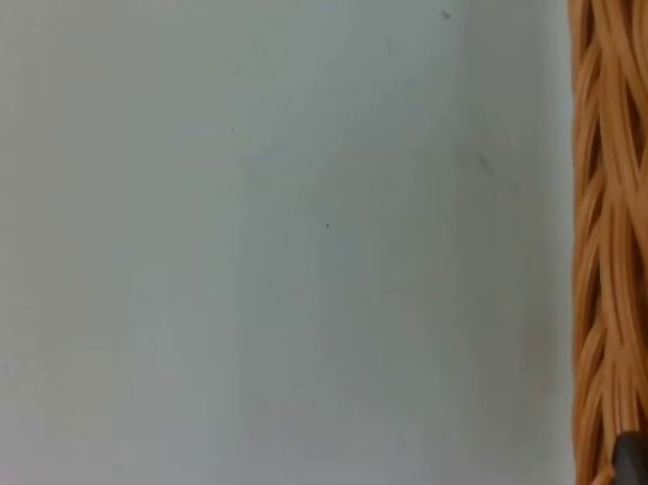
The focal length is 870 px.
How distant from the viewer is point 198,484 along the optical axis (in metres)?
0.281

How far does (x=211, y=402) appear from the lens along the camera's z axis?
28.7 centimetres

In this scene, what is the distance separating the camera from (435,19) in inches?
13.77

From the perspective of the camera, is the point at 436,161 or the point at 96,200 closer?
the point at 96,200

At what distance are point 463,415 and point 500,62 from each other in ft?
0.480

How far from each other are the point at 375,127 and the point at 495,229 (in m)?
0.065

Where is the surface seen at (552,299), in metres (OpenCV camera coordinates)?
(0.094, 0.023, 0.353)

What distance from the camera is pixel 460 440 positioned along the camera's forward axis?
323mm

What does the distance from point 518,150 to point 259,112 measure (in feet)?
0.375

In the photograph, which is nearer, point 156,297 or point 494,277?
point 156,297

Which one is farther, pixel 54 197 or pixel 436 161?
pixel 436 161

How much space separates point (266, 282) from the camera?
11.91 inches

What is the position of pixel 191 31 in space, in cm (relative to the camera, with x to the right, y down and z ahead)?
(-4.6, -7.4, 30.7)

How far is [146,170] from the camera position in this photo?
0.957ft

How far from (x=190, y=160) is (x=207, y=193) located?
1.2 cm

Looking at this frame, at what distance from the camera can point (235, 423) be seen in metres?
0.289

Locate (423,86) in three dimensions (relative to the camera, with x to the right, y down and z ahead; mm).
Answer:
(40, -62, 344)

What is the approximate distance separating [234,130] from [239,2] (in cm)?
4.9

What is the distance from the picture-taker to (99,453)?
270 mm

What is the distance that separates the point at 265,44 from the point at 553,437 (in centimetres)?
18.9

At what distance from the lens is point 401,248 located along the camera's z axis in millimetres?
328
